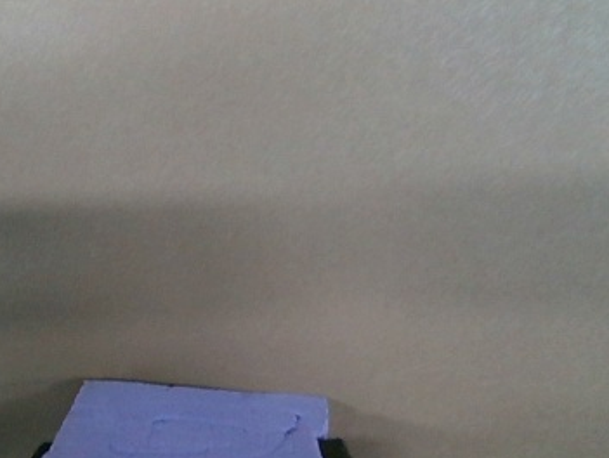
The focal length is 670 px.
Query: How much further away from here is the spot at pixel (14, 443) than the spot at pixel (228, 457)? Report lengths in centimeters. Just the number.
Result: 3.5
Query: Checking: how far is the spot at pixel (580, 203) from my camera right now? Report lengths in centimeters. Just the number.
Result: 16.1
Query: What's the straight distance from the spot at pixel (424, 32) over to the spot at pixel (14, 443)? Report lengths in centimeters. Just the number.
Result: 14.5
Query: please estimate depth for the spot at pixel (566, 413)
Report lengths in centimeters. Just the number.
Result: 16.9
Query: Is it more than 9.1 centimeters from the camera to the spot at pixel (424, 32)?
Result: Yes.
